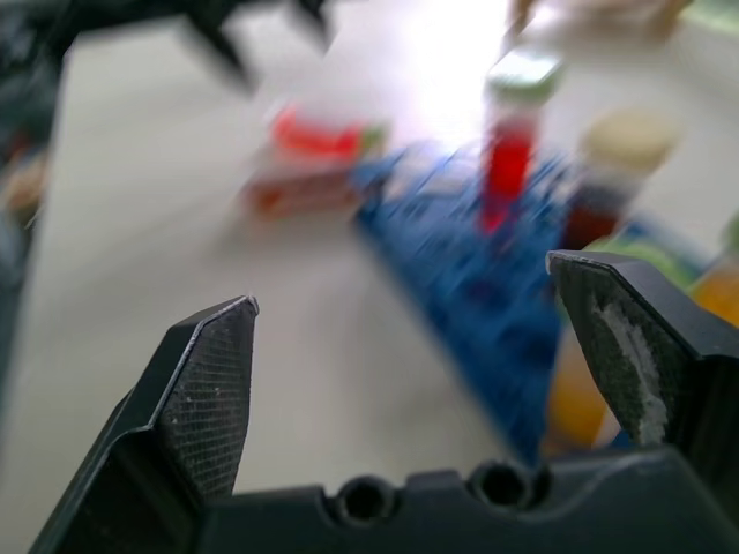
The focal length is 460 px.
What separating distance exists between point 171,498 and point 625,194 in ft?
0.680

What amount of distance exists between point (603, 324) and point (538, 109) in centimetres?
18.9

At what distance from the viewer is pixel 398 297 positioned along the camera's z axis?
287 millimetres

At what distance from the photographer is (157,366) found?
6.9 centimetres

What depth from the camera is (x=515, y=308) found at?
24.4 cm

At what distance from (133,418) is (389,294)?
0.233 m

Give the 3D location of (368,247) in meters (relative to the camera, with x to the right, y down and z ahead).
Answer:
(0.004, -0.021, 0.317)

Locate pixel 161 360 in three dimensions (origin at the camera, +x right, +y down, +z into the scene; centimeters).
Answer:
(-3.1, 1.3, 7.0)

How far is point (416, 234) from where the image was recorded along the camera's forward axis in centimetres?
29.0

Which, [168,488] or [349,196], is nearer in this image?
[168,488]

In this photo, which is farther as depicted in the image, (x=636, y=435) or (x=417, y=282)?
(x=417, y=282)

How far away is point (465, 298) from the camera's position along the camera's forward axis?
0.825 ft

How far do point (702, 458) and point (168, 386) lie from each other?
74 mm

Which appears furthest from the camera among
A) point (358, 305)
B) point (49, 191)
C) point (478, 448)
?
point (49, 191)

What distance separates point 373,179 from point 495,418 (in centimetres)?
18.9

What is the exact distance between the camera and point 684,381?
0.061 m

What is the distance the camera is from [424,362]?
25.3 cm

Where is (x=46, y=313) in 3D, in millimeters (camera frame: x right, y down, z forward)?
(-193, 22, 275)

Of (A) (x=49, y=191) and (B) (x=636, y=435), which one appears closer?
(B) (x=636, y=435)

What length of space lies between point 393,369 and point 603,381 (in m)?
0.170

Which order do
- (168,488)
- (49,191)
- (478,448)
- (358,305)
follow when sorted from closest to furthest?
1. (168,488)
2. (478,448)
3. (358,305)
4. (49,191)

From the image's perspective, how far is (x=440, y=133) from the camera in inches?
16.66

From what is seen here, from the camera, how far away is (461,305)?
249 millimetres
